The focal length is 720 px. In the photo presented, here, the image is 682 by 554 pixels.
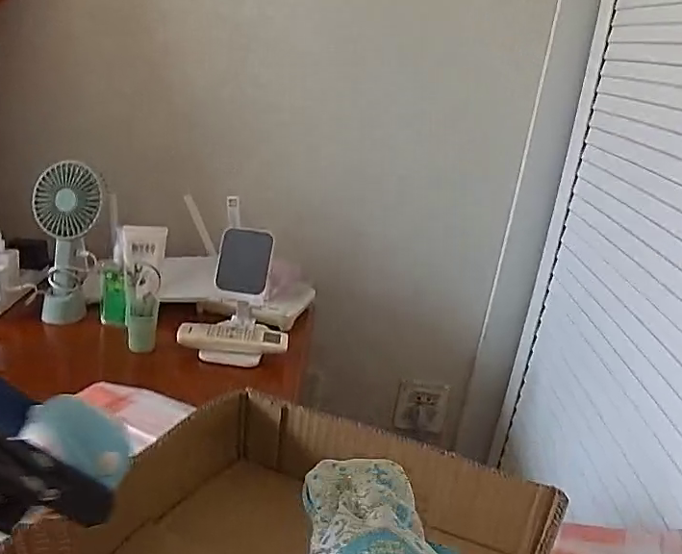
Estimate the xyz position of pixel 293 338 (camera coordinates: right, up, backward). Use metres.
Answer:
(-0.061, -0.079, -0.933)

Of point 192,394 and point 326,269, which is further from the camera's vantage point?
point 326,269

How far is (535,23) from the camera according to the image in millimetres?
980

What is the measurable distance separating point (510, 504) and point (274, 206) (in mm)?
701

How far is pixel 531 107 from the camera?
101.7cm

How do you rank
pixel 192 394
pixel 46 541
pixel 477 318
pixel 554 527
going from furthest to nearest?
pixel 477 318
pixel 192 394
pixel 554 527
pixel 46 541

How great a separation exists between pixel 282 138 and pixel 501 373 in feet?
1.642

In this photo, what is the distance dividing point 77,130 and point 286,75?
0.321 metres

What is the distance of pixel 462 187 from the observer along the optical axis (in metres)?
1.057

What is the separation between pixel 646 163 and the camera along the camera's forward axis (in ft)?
2.431

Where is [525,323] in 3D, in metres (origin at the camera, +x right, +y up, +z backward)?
(0.284, -0.068, -1.085)

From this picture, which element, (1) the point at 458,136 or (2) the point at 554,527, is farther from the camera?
(1) the point at 458,136

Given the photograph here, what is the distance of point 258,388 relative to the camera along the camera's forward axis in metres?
0.801

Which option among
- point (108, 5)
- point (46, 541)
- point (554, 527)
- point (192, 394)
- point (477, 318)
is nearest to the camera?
point (46, 541)

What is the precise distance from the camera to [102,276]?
2.925 ft

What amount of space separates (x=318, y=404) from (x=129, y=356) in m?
0.425

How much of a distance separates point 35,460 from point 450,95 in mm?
915

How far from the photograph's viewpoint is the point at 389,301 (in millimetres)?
1117

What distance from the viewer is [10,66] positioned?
0.994 meters

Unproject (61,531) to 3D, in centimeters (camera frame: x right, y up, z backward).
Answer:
(-15.9, -13.5, -36.3)

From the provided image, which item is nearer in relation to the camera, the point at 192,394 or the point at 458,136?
the point at 192,394

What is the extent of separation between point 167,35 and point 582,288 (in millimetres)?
677

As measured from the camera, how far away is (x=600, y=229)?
0.850 m
